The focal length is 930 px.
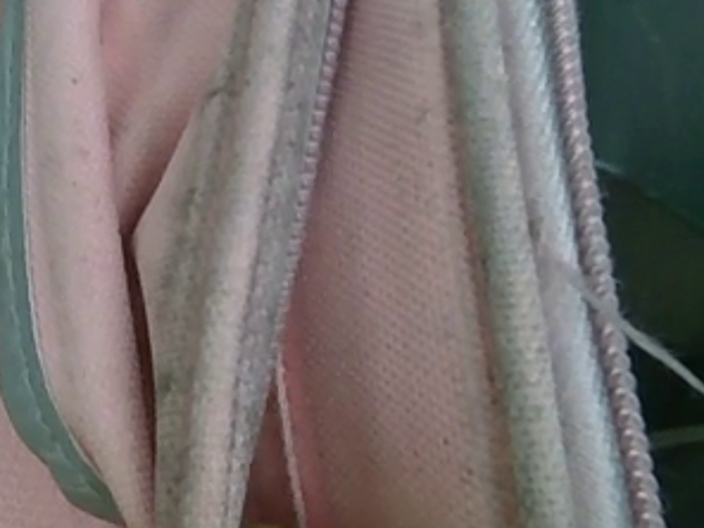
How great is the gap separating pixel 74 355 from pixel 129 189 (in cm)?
2.0

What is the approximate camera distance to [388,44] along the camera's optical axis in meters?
0.10

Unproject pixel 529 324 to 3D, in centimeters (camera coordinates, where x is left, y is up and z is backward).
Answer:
(-1.5, -0.5, -8.5)

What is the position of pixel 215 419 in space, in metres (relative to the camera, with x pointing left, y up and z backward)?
(0.012, -0.014, -0.081)

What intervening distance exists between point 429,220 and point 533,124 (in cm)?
1.3

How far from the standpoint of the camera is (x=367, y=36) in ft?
0.32

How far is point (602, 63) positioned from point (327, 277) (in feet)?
0.11

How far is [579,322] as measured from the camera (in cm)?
8.8

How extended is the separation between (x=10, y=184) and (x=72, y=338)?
2.2 cm

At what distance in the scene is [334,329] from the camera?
0.10 metres

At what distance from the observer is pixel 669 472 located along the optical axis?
15.0 cm

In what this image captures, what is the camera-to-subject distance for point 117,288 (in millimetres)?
95

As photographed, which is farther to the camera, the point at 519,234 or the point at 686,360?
the point at 686,360

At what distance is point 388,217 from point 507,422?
2.2cm

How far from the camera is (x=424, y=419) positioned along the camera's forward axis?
3.51 inches

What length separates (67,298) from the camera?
9.4cm

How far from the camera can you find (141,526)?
0.09 meters

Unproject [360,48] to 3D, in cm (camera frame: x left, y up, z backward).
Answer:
(-0.1, 2.3, -9.8)

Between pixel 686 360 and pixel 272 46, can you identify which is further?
pixel 686 360

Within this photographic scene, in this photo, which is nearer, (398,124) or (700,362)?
(398,124)

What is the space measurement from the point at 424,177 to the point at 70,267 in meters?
0.04
